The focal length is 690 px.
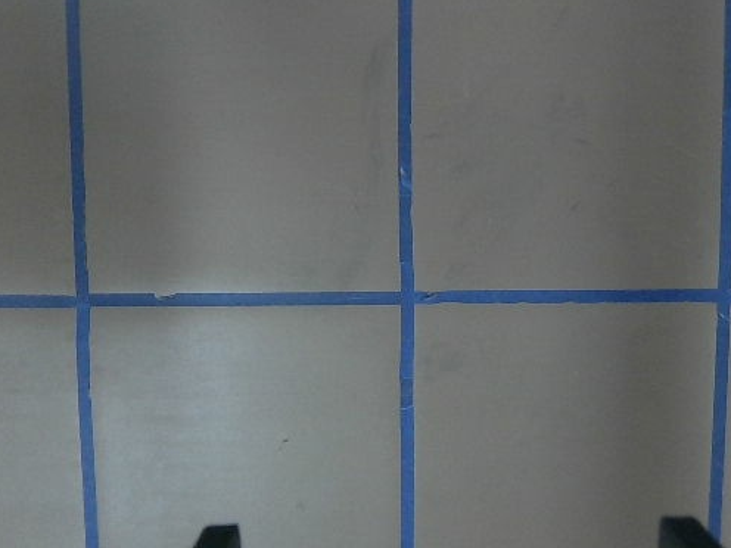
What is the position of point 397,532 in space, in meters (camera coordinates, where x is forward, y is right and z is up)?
(0.529, 0.025, -0.201)

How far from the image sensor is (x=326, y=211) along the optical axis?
0.517 meters

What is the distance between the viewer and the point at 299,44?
0.510 m

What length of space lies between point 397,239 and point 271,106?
0.442 ft

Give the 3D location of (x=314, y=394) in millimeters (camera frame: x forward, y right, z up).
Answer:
(525, -39, -92)

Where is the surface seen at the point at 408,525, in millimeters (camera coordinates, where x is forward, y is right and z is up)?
(528, 34, -195)

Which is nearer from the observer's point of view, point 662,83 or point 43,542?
point 662,83

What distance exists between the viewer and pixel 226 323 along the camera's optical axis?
0.526m

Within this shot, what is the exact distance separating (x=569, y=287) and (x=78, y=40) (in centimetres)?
40.8

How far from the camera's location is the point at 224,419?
1.740 ft

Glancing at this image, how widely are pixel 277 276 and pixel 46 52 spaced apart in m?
0.237

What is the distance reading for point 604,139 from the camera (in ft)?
1.649

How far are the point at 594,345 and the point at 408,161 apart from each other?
19.8 centimetres

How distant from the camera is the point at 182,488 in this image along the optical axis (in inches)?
21.08

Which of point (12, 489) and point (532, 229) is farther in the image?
point (12, 489)

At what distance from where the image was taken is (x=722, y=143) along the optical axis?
1.635ft

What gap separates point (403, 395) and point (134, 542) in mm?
241

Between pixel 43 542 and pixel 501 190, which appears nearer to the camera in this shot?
pixel 501 190

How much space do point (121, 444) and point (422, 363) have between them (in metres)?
0.241

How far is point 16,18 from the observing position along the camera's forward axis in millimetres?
519

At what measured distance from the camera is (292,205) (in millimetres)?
518
